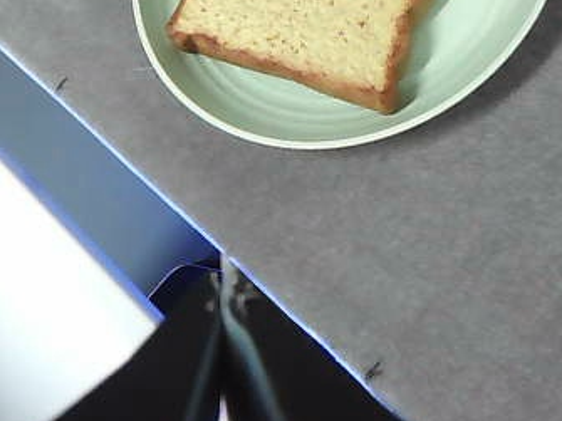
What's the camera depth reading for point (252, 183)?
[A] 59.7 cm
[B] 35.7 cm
[B]
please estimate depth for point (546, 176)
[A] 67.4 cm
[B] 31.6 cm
[B]
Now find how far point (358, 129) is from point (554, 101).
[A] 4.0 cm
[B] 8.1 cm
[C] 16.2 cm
[B]
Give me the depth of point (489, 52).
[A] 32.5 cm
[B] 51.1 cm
[A]
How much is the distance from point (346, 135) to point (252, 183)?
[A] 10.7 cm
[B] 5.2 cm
[B]
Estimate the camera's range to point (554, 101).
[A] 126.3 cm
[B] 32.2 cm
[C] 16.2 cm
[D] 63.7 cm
[B]
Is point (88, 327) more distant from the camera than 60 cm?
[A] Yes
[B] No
[B]
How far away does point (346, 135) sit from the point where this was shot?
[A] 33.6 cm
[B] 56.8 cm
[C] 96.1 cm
[A]
